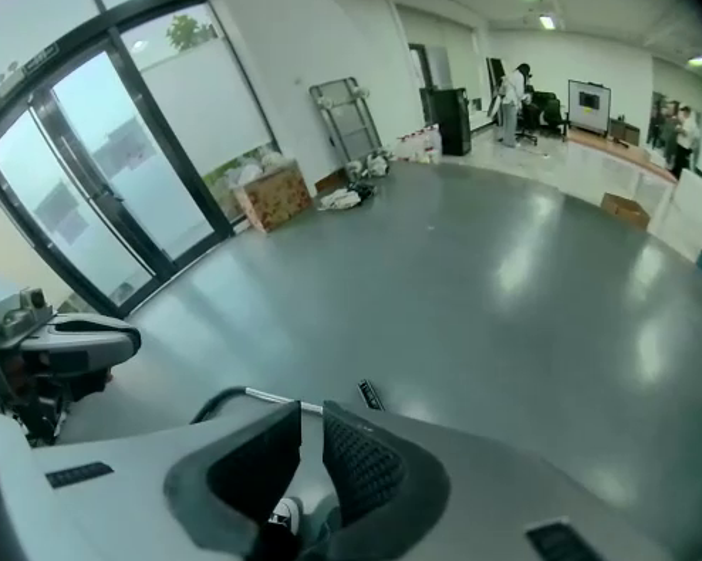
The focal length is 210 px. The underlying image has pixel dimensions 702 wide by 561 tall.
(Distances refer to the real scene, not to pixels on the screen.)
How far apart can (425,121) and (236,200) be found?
2976 mm

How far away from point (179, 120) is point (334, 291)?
2.051 m

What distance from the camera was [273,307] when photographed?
1154 millimetres

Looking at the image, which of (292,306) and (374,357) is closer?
(374,357)

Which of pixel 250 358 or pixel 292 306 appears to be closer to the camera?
pixel 250 358

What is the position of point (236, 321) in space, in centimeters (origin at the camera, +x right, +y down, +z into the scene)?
(-66.3, 24.0, 113.0)

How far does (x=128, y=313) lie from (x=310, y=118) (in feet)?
9.051

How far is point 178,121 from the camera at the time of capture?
1298 millimetres

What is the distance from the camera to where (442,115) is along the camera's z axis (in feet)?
9.195

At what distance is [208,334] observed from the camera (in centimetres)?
109.6

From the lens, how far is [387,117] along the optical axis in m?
2.412

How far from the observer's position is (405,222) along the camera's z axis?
149.8 centimetres

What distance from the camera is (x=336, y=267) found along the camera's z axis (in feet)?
4.248

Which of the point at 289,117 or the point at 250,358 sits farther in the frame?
the point at 289,117

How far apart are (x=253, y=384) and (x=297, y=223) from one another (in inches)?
56.41

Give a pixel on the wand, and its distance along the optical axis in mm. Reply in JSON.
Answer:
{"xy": [270, 395], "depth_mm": 751}

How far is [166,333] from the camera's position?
118.2 cm

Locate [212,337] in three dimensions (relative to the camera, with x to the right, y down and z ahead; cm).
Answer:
(-80.5, 33.3, 107.4)
